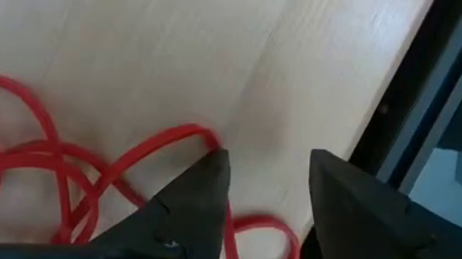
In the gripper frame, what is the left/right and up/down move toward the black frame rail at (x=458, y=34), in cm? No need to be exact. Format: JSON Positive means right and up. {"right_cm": 6, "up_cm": 3}
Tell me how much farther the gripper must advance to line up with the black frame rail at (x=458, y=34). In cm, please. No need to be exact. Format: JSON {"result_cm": 2}
